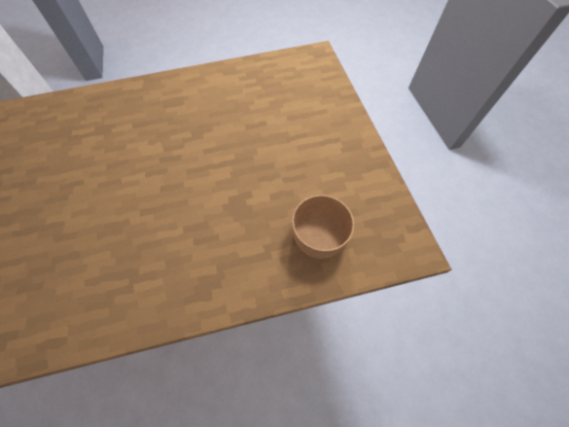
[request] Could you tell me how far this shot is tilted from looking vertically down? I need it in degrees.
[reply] 26
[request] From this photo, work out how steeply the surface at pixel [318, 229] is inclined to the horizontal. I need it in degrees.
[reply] 0
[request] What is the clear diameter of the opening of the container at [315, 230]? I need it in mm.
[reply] 128
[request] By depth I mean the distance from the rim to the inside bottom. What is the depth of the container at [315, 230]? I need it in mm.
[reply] 70
